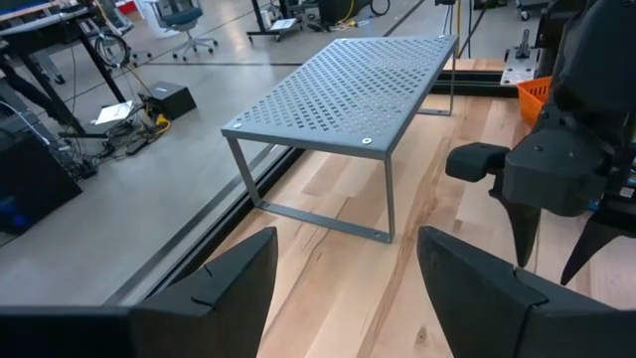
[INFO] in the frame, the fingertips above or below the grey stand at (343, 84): below
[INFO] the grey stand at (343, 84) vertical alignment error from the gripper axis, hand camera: 3.2 cm up
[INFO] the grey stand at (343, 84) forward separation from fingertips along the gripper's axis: 35.1 cm
